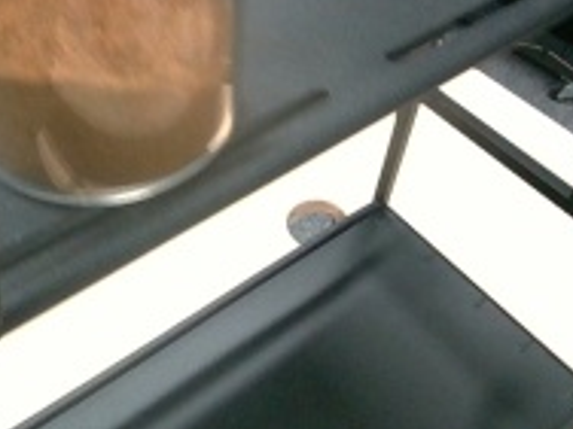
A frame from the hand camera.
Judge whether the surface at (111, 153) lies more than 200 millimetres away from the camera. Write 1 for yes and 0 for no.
0
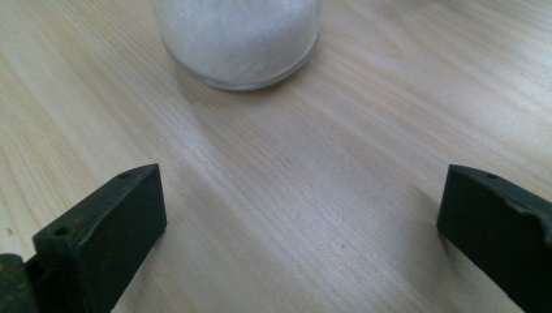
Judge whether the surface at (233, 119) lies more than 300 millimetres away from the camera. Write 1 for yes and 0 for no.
0
